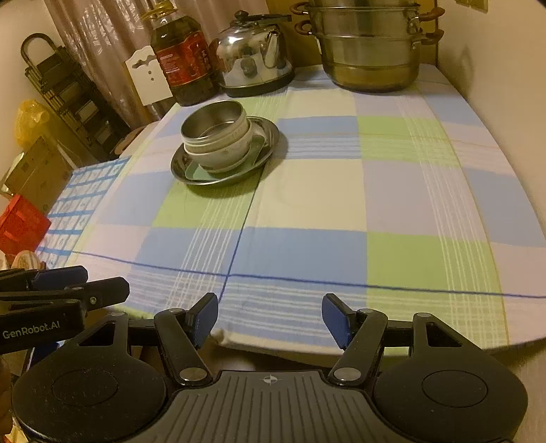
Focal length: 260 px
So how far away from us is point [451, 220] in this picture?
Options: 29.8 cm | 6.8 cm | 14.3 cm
29.8 cm
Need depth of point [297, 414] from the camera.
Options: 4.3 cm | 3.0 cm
4.3 cm
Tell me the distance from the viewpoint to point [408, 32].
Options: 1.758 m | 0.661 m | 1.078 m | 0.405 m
0.405 m
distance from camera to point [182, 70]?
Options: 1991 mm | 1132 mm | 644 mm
644 mm
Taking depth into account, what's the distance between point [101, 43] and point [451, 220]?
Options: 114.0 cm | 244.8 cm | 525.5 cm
244.8 cm
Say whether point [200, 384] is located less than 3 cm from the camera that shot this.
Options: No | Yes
No
